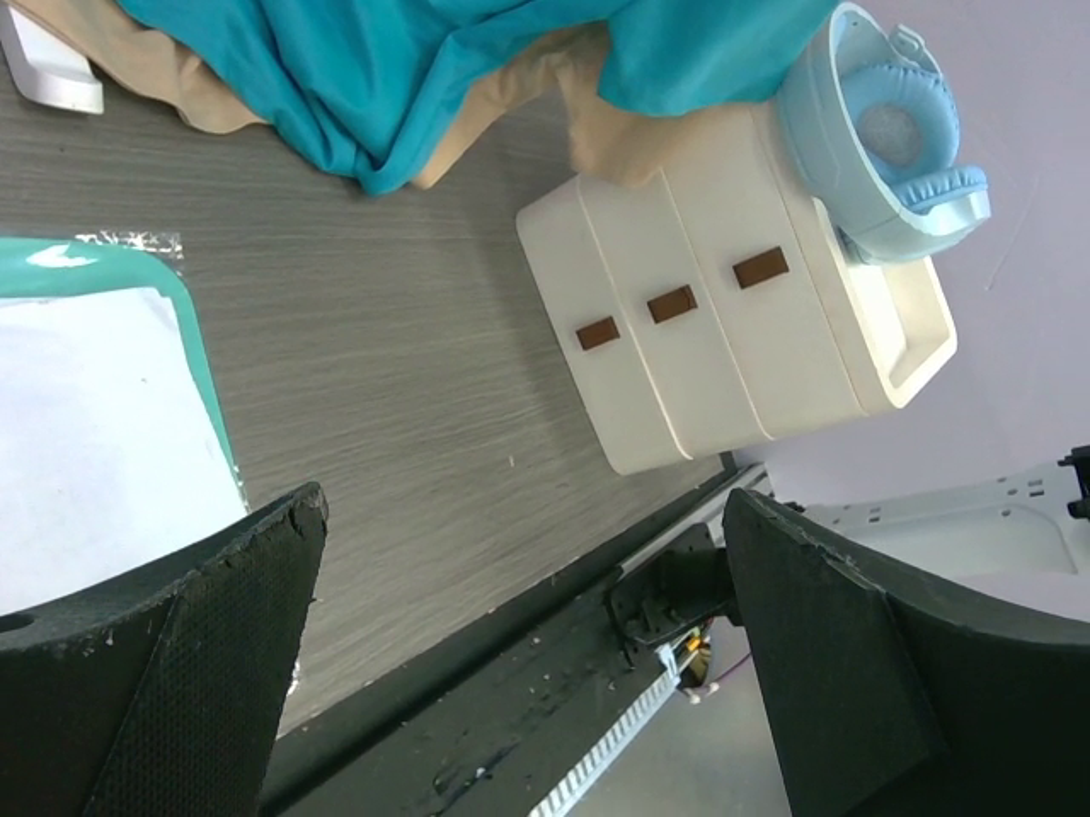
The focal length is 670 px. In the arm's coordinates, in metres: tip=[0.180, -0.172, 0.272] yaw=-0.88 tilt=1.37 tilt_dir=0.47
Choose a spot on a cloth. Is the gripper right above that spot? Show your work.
Cloth: at (361, 84)
Spot straight below the gripper: (132, 597)
Error right in the picture ≈ 0.049 m
Error up in the picture ≈ 0.324 m
Picture right, in the arm's axes = (cos(yaw), sin(yaw)) = (cos(-0.88), sin(-0.88)) = (0.637, -0.771)
Picture up, in the arm's axes = (-sin(yaw), cos(yaw)) = (0.771, 0.637)
Move = error right × picture right + error up × picture up = 0.049 × (0.637, -0.771) + 0.324 × (0.771, 0.637) = (0.281, 0.169) m
New position = tip + move = (0.180, -0.172) + (0.281, 0.169) = (0.461, -0.003) m
Distance to move = √(0.281² + 0.169²) = 0.328 m
Lined up (within 0.02 m)? 0.328 ≥ 0.02, so no
